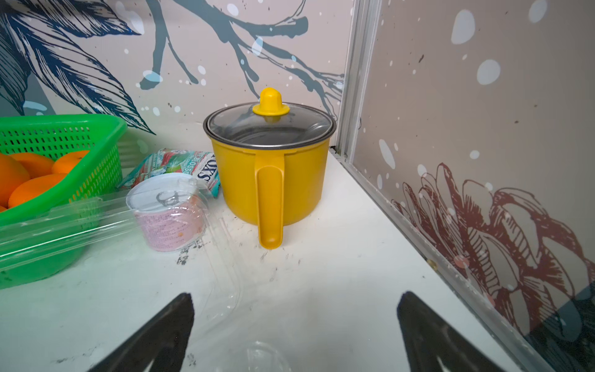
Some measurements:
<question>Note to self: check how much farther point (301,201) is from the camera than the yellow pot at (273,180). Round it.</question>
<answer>It's 0.08 metres farther away.</answer>
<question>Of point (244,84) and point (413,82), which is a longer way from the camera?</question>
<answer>Point (244,84) is more distant.</answer>
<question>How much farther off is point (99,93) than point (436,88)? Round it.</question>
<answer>I'd say 0.09 metres.</answer>
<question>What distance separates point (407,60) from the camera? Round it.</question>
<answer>It's about 0.33 metres away.</answer>
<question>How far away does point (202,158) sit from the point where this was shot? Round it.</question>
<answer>The depth is 0.38 metres.</answer>
